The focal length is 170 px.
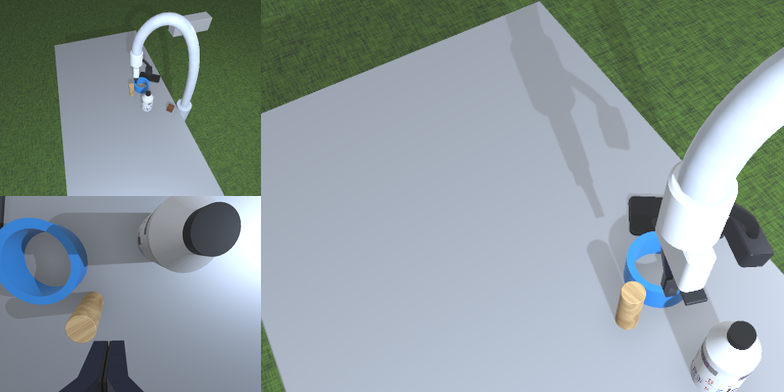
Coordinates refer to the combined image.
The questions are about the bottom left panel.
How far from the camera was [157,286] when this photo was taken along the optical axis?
254 mm

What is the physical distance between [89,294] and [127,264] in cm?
6.9

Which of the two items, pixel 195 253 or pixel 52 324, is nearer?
pixel 195 253

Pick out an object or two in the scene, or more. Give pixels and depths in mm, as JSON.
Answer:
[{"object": "bottle", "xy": [193, 234], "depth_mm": 97}, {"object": "cylinder", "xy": [85, 318], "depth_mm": 167}]

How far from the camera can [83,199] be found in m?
0.214

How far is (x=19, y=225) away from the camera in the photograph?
0.575 ft

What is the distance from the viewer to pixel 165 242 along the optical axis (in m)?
0.127

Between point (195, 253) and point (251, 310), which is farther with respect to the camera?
point (251, 310)

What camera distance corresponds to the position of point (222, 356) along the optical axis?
11.78 inches

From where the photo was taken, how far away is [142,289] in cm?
25.4

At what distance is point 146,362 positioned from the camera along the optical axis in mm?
293

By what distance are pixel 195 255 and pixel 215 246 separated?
0.065 feet

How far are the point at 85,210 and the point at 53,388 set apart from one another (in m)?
0.299

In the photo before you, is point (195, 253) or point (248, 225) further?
point (248, 225)

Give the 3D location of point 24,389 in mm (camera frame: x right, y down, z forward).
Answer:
(-188, 169, 293)

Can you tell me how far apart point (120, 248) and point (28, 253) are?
0.418 ft

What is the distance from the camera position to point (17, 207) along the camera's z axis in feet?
0.696

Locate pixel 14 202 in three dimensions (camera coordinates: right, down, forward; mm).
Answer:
(-147, -116, 210)
